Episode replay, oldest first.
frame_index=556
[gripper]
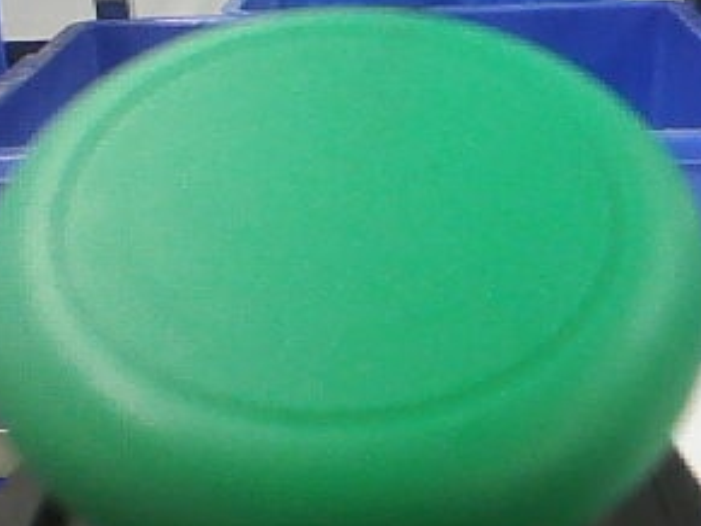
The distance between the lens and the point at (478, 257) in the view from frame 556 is 3.0 in.
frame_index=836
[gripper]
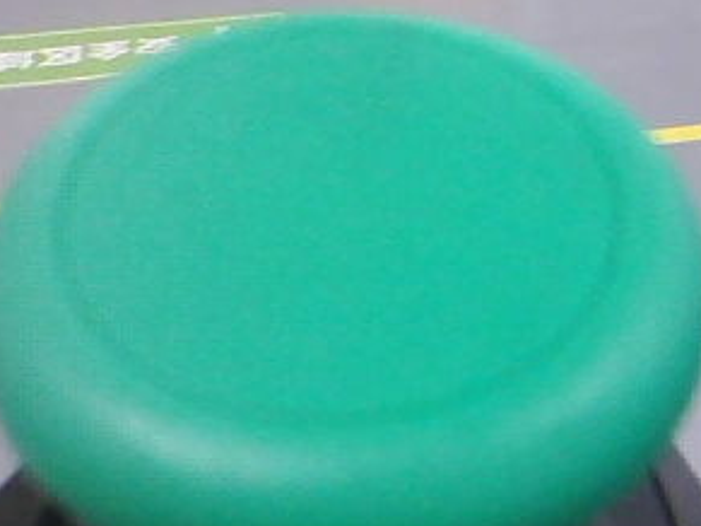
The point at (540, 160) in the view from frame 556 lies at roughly 3.2 in from the camera.
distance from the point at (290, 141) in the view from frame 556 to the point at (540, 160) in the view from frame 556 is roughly 0.7 in
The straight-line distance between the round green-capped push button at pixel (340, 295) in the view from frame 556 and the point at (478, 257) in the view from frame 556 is 0.4 in.
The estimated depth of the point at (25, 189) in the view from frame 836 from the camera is 3.1 in.
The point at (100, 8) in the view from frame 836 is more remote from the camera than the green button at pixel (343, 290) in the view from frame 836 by 111.1 in.
